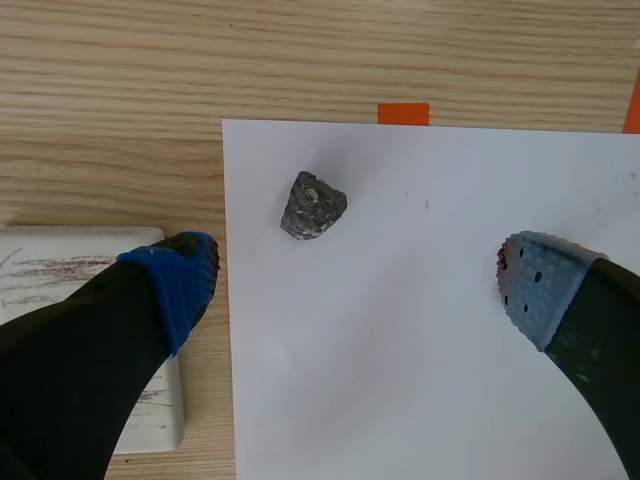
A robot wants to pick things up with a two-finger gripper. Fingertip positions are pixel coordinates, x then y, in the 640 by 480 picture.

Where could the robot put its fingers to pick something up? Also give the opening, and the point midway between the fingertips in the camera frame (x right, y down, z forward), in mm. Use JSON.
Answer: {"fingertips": [[252, 220], [374, 191]], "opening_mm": 48, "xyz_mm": [-4, -16, 152]}

